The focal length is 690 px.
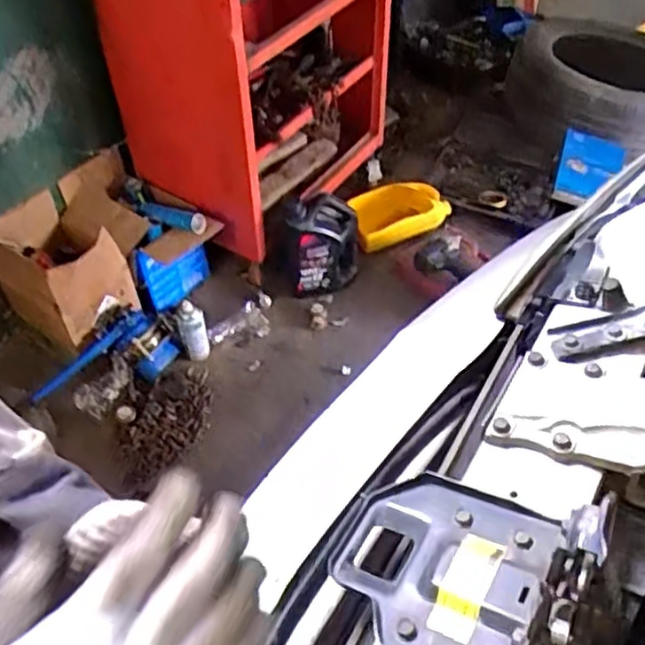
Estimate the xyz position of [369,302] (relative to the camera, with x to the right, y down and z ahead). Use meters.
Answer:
(0.136, -0.059, 1.990)

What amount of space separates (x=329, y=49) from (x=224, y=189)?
1.989 feet

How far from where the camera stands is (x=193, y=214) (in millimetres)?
1816

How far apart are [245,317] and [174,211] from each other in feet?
1.175

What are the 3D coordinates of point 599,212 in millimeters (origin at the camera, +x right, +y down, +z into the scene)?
(324, -129, 807)

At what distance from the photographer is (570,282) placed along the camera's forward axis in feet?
2.471

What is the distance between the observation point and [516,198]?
2.305 metres

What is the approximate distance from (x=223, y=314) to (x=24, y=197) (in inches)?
24.08

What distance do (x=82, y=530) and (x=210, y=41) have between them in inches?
53.93

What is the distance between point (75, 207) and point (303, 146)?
2.392 ft

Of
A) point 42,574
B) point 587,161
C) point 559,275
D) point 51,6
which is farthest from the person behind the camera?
point 587,161

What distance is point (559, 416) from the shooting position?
24.27 inches

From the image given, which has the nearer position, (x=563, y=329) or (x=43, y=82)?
(x=563, y=329)

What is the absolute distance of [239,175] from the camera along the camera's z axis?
1735 mm

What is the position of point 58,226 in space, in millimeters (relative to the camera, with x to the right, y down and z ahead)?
(-721, -262, 1879)

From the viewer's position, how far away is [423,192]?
2183 millimetres

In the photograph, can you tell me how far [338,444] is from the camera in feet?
3.212

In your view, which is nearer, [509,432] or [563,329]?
[509,432]

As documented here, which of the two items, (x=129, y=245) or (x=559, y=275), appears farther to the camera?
(x=129, y=245)

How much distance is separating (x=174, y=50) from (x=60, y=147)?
0.403 m

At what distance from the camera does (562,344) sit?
2.288 feet

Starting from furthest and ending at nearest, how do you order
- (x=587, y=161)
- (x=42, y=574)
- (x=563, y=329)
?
(x=587, y=161), (x=563, y=329), (x=42, y=574)

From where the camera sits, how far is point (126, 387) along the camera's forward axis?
69.45 inches
